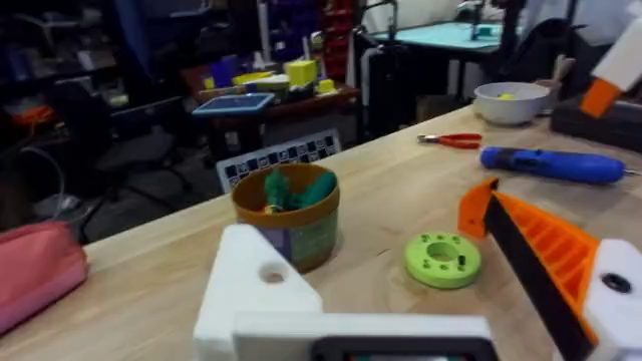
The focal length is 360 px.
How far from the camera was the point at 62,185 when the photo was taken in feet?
8.901

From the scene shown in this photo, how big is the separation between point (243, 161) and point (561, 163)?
1332mm

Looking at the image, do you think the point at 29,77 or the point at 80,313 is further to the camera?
the point at 29,77

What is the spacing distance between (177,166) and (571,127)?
2.953m

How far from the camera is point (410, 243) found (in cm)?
46.9

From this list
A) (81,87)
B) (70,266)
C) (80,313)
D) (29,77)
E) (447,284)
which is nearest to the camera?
(447,284)

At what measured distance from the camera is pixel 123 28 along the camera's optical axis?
3.098m

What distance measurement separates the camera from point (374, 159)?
2.490ft

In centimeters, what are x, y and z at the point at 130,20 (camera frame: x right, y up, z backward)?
(-158.1, 138.3, -308.4)

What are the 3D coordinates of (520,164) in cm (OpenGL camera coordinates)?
(34.7, 3.3, -62.8)

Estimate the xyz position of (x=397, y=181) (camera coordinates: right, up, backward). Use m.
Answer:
(0.145, 0.006, -0.664)

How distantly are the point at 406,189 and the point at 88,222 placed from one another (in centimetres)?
255.5

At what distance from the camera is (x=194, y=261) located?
1.705 feet

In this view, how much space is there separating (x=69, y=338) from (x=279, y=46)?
2.799m

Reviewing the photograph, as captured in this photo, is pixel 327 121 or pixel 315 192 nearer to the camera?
pixel 315 192

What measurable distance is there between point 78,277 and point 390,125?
2.272 meters

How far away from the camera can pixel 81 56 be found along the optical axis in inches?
128.18

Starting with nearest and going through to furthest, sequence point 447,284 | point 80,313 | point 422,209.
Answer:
point 447,284 < point 80,313 < point 422,209

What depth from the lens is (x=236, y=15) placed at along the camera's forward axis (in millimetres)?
3105

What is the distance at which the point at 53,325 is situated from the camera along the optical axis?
437 mm

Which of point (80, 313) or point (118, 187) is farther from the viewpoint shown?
point (118, 187)

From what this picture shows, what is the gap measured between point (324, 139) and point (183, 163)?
1.801m

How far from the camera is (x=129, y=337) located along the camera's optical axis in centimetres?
40.9
